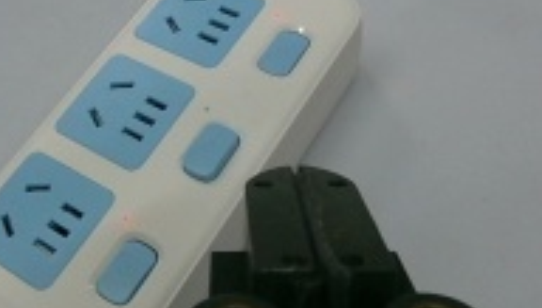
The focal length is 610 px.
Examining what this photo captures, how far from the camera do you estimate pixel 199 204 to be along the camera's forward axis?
172mm

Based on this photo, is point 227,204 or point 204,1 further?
point 204,1

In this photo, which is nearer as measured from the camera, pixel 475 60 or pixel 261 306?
pixel 261 306

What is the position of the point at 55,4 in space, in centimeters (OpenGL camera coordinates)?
(-9.3, 6.4, -25.9)

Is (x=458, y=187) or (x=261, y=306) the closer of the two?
(x=261, y=306)

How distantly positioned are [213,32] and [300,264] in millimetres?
133

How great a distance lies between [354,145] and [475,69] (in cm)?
5.4

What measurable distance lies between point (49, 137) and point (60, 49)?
71mm

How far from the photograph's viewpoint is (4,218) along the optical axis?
17.4 centimetres

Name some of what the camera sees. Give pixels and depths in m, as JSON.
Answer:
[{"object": "power strip", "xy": [131, 159], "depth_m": 0.181}]

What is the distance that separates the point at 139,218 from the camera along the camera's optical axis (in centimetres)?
17.1

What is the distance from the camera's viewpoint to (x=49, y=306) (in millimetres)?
160

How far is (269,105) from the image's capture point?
18.7 centimetres

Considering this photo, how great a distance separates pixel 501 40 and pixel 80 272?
168 mm

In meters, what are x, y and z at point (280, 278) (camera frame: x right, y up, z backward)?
(0.001, -0.017, -0.081)

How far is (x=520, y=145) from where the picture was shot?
0.206 m

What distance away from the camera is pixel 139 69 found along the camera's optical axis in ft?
0.649

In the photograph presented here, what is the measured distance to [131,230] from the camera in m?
0.170
